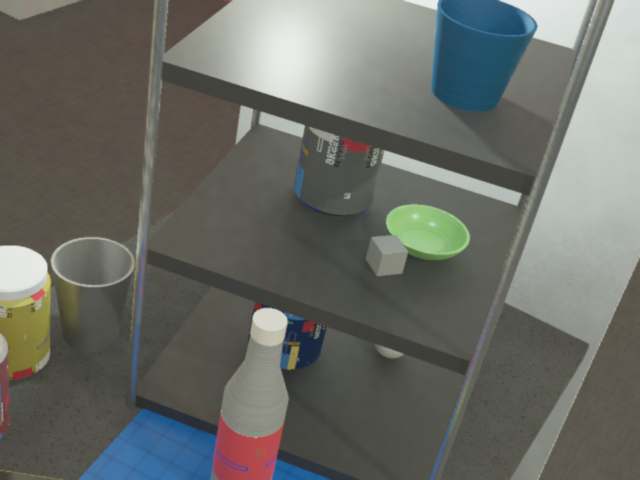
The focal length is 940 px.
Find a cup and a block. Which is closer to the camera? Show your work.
Cup: pixel (476, 54), depth ≈ 76.8 cm
Block: pixel (386, 255), depth ≈ 91.0 cm
Depths: 76.8 < 91.0
Answer: cup
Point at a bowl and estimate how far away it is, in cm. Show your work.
Position in the image: (428, 231)
Edges: (386, 219), (466, 245)
Apparent size = √((466 − 386)² + (245 − 219)²) = 84 px
Actual size ≈ 8.6 cm
Depth = focal length × actual size ÷ apparent size = 940 × 8.6 ÷ 84 = 96.2 cm
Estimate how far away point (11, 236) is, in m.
2.314
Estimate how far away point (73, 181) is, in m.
2.553
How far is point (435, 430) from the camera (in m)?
1.041
